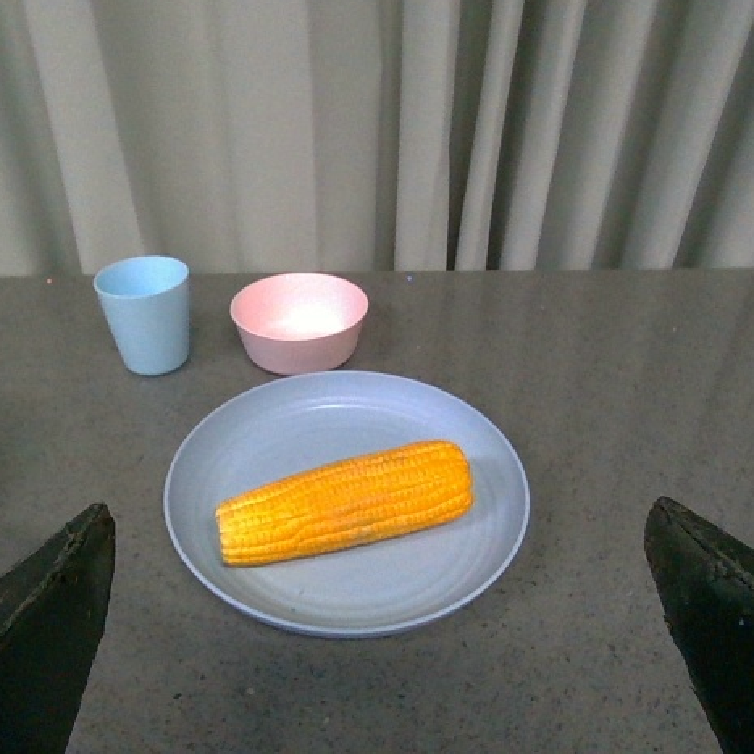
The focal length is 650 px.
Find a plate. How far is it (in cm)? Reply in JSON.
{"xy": [294, 423], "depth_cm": 47.9}
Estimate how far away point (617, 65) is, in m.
0.613
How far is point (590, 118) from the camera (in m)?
0.648
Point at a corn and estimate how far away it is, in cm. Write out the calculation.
Position in the image: (386, 494)
Edge pixels: (220, 534), (471, 474)
Apparent span = √((471 - 220)² + (534 - 474)²) = 258 px
Actual span ≈ 15.0 cm
Distance = focal length × actual span / apparent span = 650 × 15.0 / 258 = 37.8 cm
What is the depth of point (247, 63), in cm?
59.6
